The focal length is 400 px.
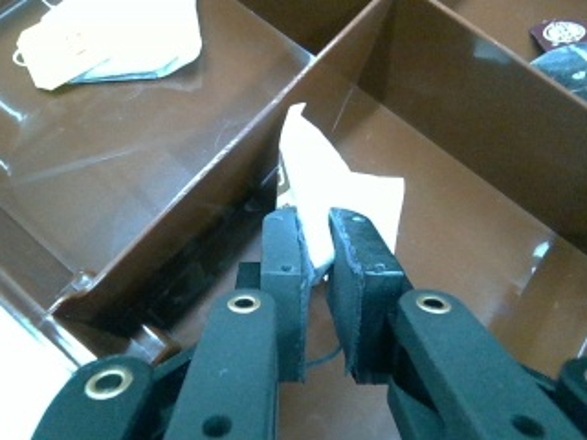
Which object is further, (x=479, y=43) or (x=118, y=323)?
(x=479, y=43)

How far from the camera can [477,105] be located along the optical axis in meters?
0.13

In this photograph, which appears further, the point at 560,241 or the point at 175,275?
the point at 560,241

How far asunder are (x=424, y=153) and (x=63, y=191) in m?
0.13

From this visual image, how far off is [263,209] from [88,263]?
0.06 metres

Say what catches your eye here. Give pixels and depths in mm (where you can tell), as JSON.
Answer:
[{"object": "yellowish tea bag", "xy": [110, 43], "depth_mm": 141}, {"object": "divider wall", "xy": [211, 197], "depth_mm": 101}, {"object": "white tea bag", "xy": [321, 184]}]

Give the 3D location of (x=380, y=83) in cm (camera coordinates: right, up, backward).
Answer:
(3.2, 5.1, -14.8)

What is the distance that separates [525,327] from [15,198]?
0.18m

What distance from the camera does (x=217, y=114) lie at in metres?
0.15

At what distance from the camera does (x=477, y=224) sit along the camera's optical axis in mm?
146

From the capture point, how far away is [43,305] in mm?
70

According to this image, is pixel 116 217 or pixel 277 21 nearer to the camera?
pixel 116 217

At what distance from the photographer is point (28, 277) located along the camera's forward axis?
81mm

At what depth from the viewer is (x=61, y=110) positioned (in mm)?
138

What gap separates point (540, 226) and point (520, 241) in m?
0.01

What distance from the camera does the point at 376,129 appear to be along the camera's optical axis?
15.3cm

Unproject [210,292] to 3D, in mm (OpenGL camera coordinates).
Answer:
(-27, -23, -128)

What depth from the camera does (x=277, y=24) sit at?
0.520ft
